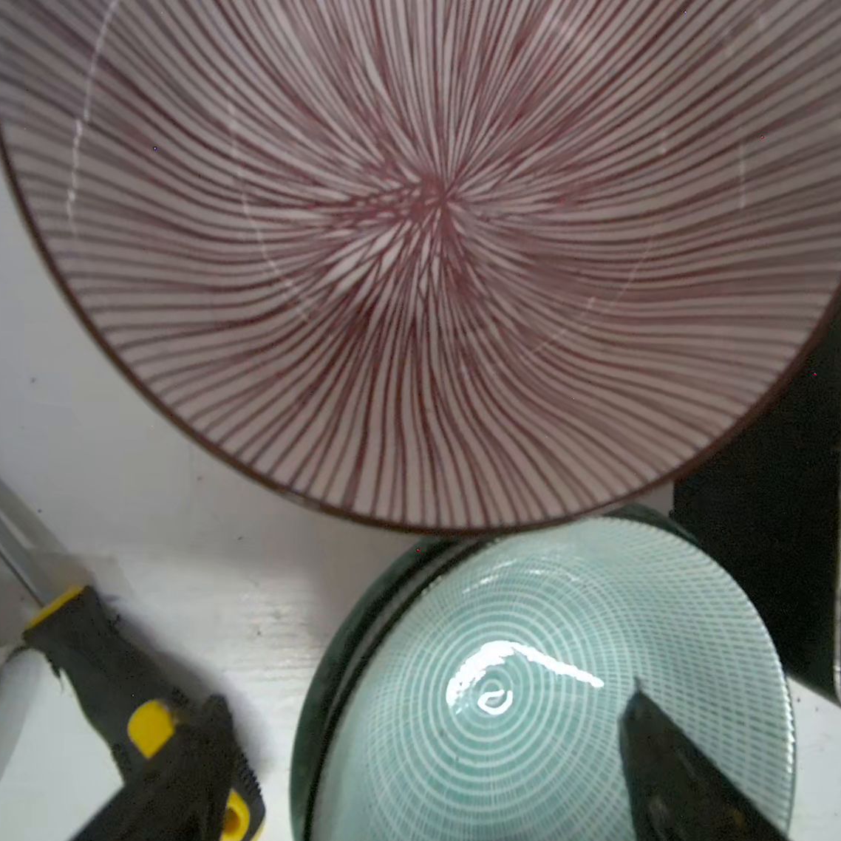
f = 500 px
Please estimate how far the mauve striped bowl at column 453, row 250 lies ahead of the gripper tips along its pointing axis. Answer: Roughly 5.1 cm
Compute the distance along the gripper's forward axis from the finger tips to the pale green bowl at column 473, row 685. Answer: Roughly 3.7 cm
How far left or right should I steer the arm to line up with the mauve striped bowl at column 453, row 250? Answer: Right: 0.8 cm
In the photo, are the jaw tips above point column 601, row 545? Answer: No
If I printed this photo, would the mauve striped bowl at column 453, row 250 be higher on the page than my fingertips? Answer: Yes
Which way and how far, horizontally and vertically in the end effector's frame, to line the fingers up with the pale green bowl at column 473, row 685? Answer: Right: 1.6 cm / down: 3.9 cm
